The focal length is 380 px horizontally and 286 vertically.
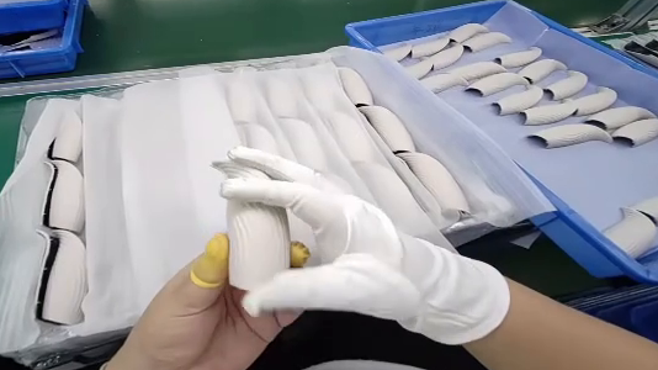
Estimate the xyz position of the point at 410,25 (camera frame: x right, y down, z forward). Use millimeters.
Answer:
(160, -408, 698)

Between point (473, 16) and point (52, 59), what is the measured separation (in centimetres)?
79.2

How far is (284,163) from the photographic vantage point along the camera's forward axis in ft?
0.808

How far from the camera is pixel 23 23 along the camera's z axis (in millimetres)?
508

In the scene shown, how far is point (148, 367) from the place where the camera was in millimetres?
247

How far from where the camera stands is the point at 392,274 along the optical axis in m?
0.234

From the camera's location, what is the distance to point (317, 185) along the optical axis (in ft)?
0.810

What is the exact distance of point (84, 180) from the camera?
39.1 cm

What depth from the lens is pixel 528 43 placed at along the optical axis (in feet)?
2.342

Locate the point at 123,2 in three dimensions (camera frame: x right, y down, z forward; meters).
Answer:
(-1.675, -1.935, 2.559)

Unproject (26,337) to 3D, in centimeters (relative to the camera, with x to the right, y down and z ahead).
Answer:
(-23.8, 15.4, 31.7)

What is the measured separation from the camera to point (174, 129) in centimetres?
43.6

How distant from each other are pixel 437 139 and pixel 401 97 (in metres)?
0.089

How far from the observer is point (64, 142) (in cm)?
41.6
